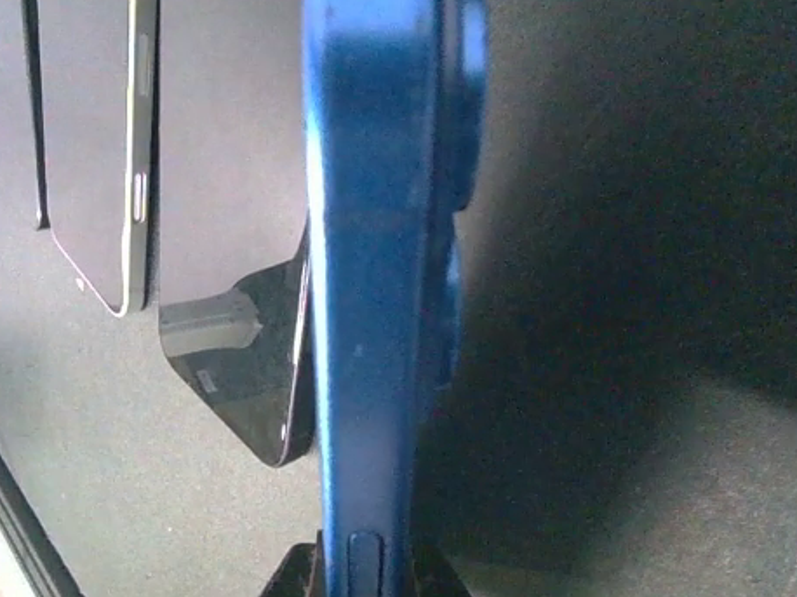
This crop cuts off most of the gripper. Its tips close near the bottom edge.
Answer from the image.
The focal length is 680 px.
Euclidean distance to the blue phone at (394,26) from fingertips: 8 centimeters
